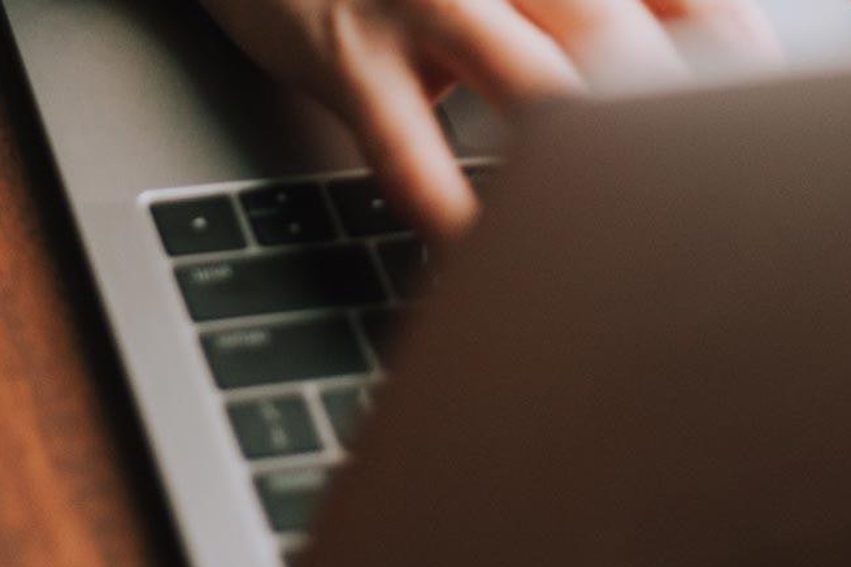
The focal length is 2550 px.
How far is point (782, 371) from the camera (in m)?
0.39
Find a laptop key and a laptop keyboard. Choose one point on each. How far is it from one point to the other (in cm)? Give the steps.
Laptop key: pixel (281, 282), depth ≈ 46.3 cm
Laptop keyboard: pixel (295, 317), depth ≈ 45.8 cm
Gap across the image ≈ 0.6 cm
Depth gap = 46.3 − 45.8 = 0.5 cm
Straight-line distance = √(gap across the image² + depth gap²) = √(0.6² + 0.5²) = 0.8 cm
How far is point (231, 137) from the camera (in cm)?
49.2
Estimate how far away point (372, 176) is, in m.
0.48
